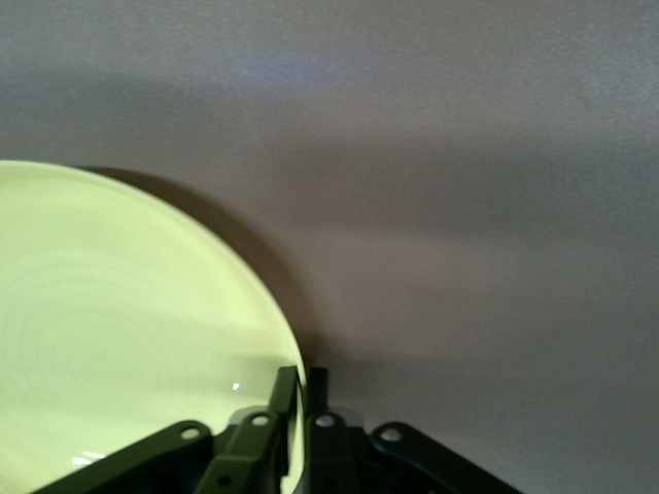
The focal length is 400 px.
Find which of the surface at (247, 435) and the plate @ (124, 340) lies farther from the camera.
The plate @ (124, 340)
Find which of the surface at (248, 478) and the surface at (1, 221) lies farther from the camera.
The surface at (1, 221)
Find which of the surface at (162, 34) and the surface at (586, 391) lies farther from the camera.
The surface at (586, 391)
What's the depth of the surface at (381, 112) in this frame (cm)?
12.8 cm
dist the plate @ (124, 340) to the surface at (381, 112) (cm)?
13.5 cm
